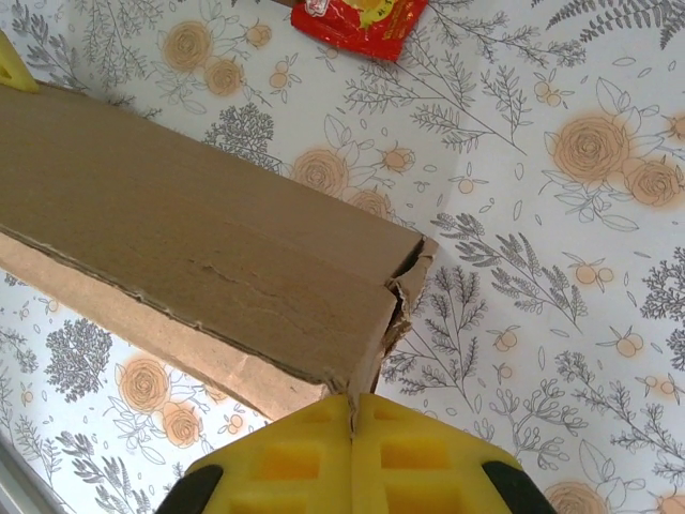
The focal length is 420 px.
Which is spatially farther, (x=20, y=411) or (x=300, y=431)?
(x=20, y=411)

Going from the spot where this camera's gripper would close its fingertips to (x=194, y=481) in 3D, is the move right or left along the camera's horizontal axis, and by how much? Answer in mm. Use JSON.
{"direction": "left", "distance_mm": 23}

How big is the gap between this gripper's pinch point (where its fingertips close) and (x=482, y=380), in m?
0.189

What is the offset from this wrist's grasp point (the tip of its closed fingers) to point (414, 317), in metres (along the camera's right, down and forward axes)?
(0.043, 0.003, 0.175)

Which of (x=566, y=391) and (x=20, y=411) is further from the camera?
(x=20, y=411)

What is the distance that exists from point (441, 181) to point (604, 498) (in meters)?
0.211

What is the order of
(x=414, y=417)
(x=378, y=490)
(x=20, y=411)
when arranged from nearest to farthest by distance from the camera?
(x=378, y=490)
(x=414, y=417)
(x=20, y=411)

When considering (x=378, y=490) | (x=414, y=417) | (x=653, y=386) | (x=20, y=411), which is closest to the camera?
(x=378, y=490)

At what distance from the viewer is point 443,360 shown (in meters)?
0.263

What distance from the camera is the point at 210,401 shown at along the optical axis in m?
0.290

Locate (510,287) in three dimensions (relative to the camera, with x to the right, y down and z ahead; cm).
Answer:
(10.2, 1.9, 25.8)

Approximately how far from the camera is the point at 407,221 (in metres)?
0.272

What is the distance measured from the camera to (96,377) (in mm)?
308

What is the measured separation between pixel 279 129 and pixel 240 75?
5.3cm

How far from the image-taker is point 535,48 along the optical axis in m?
0.265

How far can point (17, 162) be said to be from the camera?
156 millimetres

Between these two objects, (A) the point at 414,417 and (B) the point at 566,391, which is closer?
(A) the point at 414,417

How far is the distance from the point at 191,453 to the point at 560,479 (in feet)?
0.787

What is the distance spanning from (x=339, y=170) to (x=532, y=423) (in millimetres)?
200

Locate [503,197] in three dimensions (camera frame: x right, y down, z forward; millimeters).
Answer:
(100, -37, 263)

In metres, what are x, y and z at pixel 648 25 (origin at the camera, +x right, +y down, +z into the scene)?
(0.186, -0.142, 0.254)

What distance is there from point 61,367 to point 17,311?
0.060m

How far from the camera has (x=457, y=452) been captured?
0.217ft

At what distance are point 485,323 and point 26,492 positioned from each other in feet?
1.176

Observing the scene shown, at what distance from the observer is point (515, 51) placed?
0.267m

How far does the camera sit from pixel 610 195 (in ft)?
0.824

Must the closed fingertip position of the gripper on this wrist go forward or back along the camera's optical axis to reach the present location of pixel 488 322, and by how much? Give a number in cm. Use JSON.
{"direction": "forward", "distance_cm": 16.6}
